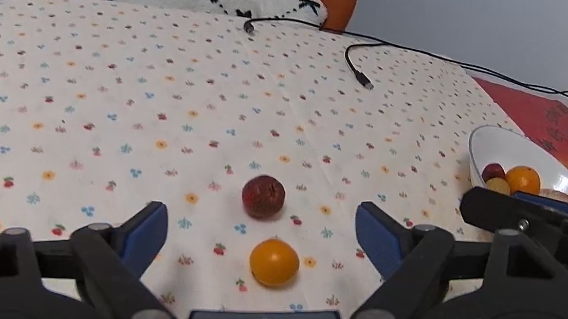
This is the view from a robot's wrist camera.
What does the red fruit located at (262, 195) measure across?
2.6 cm

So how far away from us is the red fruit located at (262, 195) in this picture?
21.6 cm

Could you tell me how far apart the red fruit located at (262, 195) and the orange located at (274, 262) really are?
4.5 cm

